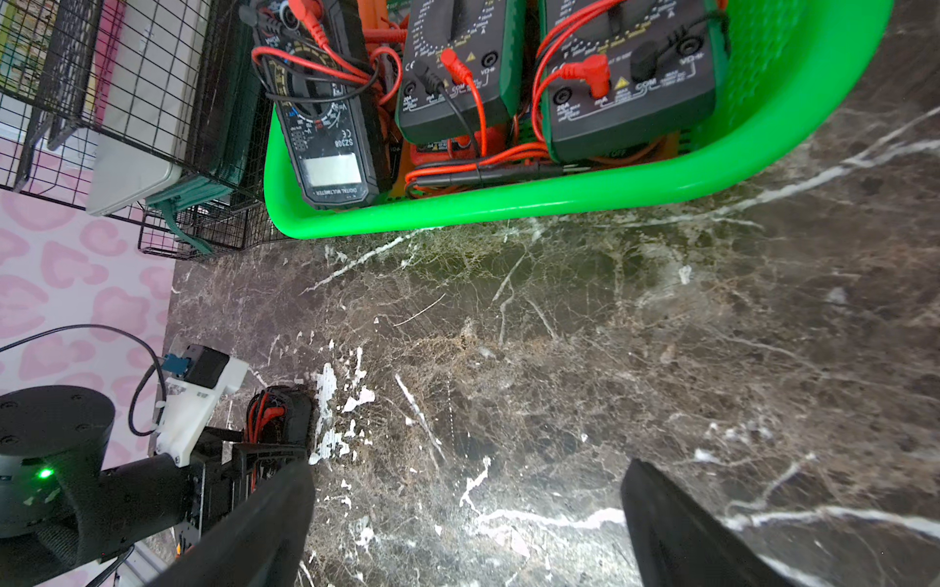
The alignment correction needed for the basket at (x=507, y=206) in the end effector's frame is 2 centimeters to the right and 5 centimeters up.
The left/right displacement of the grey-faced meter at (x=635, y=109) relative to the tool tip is 8 centimeters to the right.
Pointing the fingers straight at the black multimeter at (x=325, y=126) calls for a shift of 9 centimeters to the left and 8 centimeters up.
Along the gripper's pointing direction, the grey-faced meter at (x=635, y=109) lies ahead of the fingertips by 11 centimeters.
